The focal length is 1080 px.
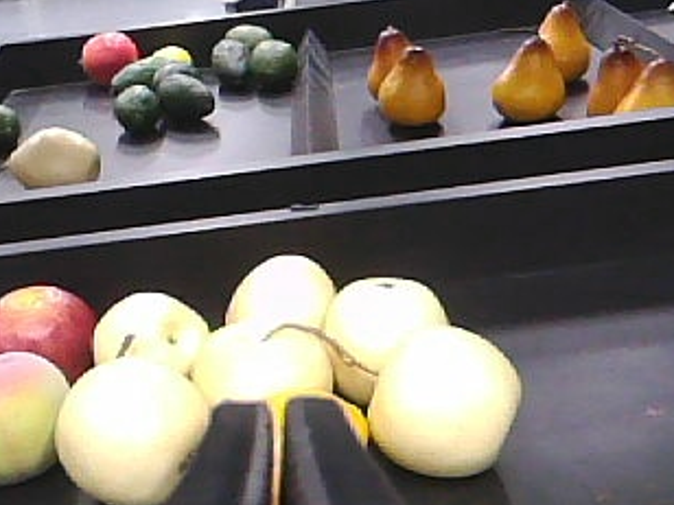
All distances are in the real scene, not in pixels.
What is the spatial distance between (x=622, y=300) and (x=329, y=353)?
0.811ft

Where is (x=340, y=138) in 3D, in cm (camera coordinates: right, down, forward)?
(0.3, -12.6, 119.8)

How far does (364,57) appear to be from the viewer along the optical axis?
151.5 cm

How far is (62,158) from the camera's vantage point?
41.34 inches

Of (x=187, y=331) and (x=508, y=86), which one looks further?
(x=508, y=86)

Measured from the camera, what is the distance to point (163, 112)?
1322mm

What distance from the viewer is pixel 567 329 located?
75.5cm

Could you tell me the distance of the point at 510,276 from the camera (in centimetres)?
84.0

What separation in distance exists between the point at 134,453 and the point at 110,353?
0.107m

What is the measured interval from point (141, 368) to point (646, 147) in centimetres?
51.4

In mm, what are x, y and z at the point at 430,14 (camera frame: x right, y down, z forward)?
(134, -347, 1574)

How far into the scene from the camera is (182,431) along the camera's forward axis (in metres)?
0.590

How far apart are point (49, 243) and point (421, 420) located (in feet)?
1.187

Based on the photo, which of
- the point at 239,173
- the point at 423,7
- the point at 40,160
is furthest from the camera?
the point at 423,7

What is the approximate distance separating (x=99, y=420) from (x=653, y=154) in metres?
0.554

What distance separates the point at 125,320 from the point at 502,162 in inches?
15.09

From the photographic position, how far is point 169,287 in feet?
2.690

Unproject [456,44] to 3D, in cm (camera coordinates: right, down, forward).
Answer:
(16.8, -29.6, 154.5)

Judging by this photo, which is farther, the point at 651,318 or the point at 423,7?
the point at 423,7

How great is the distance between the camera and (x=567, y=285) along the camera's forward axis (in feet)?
2.686

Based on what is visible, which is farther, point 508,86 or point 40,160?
point 508,86

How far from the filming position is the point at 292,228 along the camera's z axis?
0.810 m

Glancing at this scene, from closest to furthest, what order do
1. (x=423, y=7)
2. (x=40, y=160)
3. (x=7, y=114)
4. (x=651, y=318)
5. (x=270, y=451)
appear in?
(x=270, y=451), (x=651, y=318), (x=40, y=160), (x=7, y=114), (x=423, y=7)
